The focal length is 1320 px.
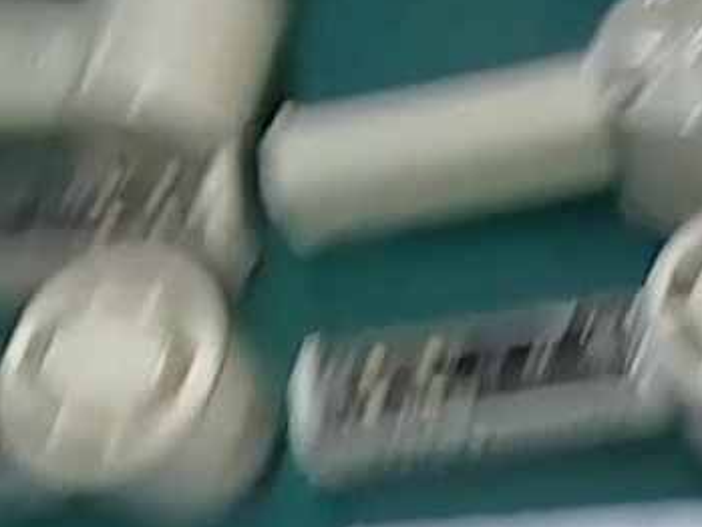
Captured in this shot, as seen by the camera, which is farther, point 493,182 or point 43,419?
point 493,182

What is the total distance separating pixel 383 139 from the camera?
39.6 cm

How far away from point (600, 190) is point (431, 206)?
0.169ft

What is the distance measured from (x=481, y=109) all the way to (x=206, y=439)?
121 millimetres

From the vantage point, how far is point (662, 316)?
335mm

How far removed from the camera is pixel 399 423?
0.367 metres

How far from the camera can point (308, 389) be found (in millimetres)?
365

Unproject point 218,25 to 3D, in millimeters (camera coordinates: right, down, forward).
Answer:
(-38, -71, 417)

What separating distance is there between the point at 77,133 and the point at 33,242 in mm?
35

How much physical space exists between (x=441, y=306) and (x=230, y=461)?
0.088 m

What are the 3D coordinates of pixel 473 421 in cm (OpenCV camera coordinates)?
(3.3, 4.3, 35.7)

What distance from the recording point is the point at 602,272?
1.347ft

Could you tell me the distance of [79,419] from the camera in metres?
0.349

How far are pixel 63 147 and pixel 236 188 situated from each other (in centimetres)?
5.2

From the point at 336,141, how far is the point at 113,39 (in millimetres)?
74

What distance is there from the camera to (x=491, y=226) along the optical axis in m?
0.407

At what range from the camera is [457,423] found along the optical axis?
359 millimetres

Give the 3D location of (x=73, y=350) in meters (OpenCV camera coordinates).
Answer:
(-0.070, 0.023, 0.360)

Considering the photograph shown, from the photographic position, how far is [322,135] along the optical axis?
401mm

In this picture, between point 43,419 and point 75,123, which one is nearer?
point 43,419

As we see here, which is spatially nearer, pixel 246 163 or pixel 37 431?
pixel 37 431
